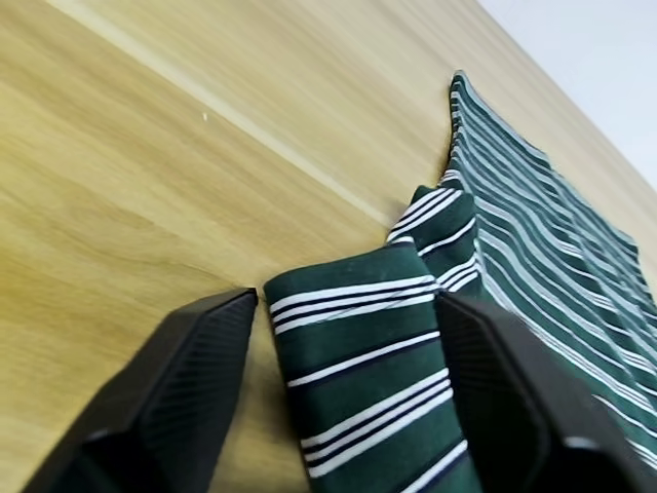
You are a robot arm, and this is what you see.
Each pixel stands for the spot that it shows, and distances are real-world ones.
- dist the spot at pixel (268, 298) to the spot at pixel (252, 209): 1.4in
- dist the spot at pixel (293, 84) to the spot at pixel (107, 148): 4.0in
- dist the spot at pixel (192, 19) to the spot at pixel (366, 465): 7.7in
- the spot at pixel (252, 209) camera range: 4.6in
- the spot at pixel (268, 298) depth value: 4.1in
